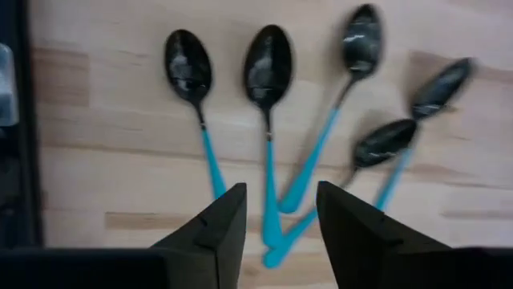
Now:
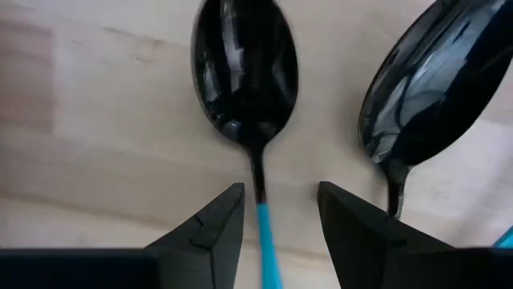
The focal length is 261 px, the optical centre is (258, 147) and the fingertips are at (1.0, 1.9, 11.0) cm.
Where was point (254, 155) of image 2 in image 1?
[196, 107]
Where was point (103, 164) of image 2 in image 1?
[119, 121]
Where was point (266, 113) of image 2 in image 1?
[199, 83]
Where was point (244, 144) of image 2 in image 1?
[191, 100]
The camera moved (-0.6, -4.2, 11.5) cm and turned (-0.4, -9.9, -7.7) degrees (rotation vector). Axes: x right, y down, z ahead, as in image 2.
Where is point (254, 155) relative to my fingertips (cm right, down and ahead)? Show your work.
In image 1: (196, 107)
Lens distortion: small
Without the rotation = (196, 107) rotated by (0.4, 9.9, 7.7) degrees = (248, 101)
Shift in y = 101 − 155 = -54 px
Pixels from centre = 101 − 147 = -46 px
Depth = (focal length × move down − pixels from centre × move ahead) ÷ shift = (261 × (-4.2) − (-46) × 11.5) ÷ (-54) = (-1096.2 − (-529)) ÷ (-54) = -567.2 ÷ (-54) = 10.5 cm
Right of the camera = (x − centre x) × depth ÷ focal length = (254 − 258) × 10.5 ÷ 261 = -0.2 cm
Down from the camera = (y − centre y) × depth ÷ focal length = (155 − 147) × 10.5 ÷ 261 = 0.3 cm
Offset = (right, down, depth) − fingertips = (-0.2, 0.3, 10.5) − (1.0, 1.9, 11.0) = (-1.2, -1.6, -0.5) cm
Between the fingers? maybe
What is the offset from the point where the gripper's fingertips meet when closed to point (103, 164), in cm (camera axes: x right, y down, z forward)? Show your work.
In image 1: (119, 121)
Lens distortion: small
Without the rotation = (119, 121) rotated by (0.4, 9.9, 7.7) degrees = (177, 107)
Shift in x = 177 − 103 = 74 px
Pixels from centre = 177 − 258 = -81 px
Depth = (focal length × move right − pixels from centre × move ahead) ÷ shift = (261 × (-0.6) − (-81) × 11.5) ÷ 74 = (-156.6 − (-931.5)) ÷ 74 = 774.9 ÷ 74 = 10.5 cm
Right of the camera = (x − centre x) × depth ÷ focal length = (103 − 258) × 10.5 ÷ 261 = -6.2 cm
Down from the camera = (y − centre y) × depth ÷ focal length = (164 − 147) × 10.5 ÷ 261 = 0.7 cm
Offset = (right, down, depth) − fingertips = (-6.2, 0.7, 10.5) − (1.0, 1.9, 11.0) = (-7.2, -1.2, -0.5) cm
Between the fingers? no
